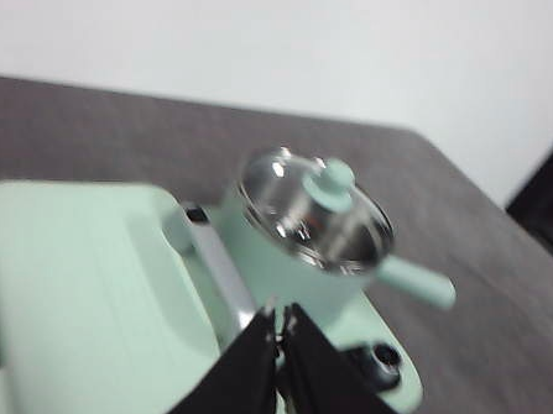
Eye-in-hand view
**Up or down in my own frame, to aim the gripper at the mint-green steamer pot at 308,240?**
Down.

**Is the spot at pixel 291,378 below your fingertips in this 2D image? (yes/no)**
Yes.

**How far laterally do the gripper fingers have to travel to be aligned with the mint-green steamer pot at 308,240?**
24 mm to the right.

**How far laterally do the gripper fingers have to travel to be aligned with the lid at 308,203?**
24 mm to the right.

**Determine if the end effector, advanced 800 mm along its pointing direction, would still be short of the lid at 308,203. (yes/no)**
no

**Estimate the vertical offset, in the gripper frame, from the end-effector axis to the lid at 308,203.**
113 mm down.

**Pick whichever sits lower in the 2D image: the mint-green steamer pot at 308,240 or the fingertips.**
The fingertips.

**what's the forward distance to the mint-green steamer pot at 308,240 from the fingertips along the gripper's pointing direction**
Roughly 336 mm.

